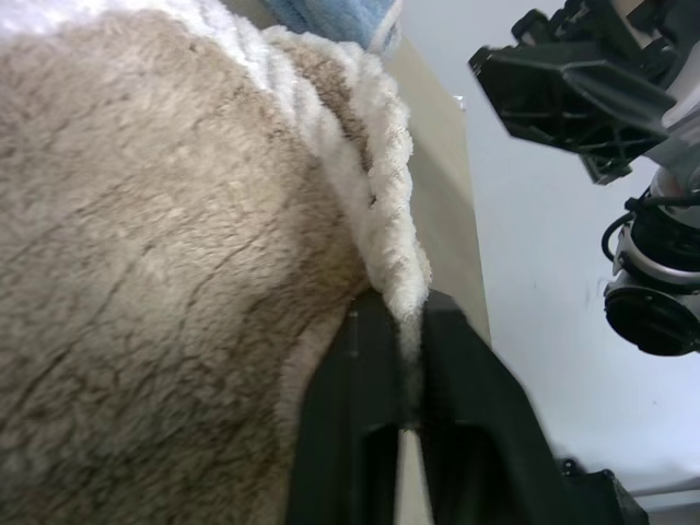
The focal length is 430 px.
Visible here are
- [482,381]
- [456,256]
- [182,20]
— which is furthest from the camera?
[456,256]

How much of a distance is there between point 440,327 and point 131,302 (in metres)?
0.052

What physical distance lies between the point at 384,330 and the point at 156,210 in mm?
47

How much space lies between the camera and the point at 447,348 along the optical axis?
0.069 metres

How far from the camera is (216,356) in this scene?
0.079 meters

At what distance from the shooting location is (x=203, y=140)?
91 mm

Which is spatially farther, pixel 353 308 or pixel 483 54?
pixel 483 54

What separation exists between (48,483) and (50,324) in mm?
23

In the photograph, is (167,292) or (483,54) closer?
(167,292)

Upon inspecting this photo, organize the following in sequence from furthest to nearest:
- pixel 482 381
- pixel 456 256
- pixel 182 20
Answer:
pixel 456 256 → pixel 182 20 → pixel 482 381

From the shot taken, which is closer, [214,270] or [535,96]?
[214,270]

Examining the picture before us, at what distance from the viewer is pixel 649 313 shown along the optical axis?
289 millimetres

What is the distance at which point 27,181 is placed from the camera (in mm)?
68

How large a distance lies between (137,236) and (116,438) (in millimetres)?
33

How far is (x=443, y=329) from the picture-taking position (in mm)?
72

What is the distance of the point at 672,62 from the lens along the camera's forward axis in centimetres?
14.3

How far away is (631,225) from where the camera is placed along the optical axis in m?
0.281

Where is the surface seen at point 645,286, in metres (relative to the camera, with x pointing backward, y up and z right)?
(-0.285, -0.015, 0.197)

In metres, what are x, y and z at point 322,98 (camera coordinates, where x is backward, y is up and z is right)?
(-0.110, 0.042, -0.007)

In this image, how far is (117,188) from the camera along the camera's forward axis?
7.7 centimetres

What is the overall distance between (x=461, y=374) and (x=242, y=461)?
1.63 inches

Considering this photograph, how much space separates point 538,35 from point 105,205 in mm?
162

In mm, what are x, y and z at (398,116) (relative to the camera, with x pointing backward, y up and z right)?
(-100, 34, 11)
